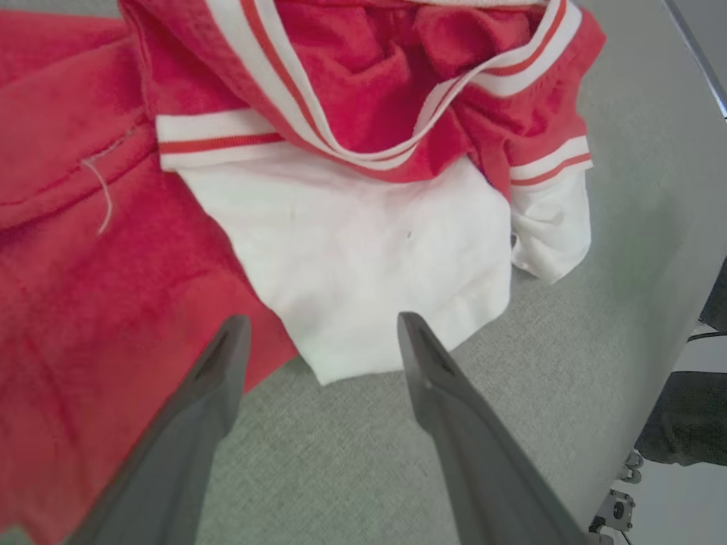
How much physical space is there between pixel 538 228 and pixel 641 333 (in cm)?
15.8

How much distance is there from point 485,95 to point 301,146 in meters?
0.078

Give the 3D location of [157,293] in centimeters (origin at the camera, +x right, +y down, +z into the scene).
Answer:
(-7.1, 0.7, 12.4)

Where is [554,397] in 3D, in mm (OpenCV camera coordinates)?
(111, 73, 231)

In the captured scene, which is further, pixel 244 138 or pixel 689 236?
pixel 689 236

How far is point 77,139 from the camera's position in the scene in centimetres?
11.1

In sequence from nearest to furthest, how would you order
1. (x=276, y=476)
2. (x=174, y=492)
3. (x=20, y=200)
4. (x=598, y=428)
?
(x=174, y=492) < (x=20, y=200) < (x=276, y=476) < (x=598, y=428)

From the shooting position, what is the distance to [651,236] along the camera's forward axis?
31.0cm

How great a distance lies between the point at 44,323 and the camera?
10.5 cm

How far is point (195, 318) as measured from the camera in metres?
0.128

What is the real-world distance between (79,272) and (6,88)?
0.204ft

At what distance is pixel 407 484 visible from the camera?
0.174 metres

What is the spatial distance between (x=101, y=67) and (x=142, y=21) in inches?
1.04

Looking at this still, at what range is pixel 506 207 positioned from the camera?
0.173 meters

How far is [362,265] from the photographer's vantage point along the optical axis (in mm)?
153

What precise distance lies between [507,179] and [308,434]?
0.454ft

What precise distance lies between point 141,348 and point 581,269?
25.5 centimetres

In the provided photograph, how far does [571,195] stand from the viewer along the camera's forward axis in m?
0.205

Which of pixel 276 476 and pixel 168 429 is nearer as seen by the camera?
pixel 168 429

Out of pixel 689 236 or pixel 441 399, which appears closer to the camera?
pixel 441 399

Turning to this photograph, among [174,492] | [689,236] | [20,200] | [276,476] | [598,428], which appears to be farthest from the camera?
[689,236]

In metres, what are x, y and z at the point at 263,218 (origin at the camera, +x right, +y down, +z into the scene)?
(-0.038, -0.020, 0.138)

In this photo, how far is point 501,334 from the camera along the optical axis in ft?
0.697
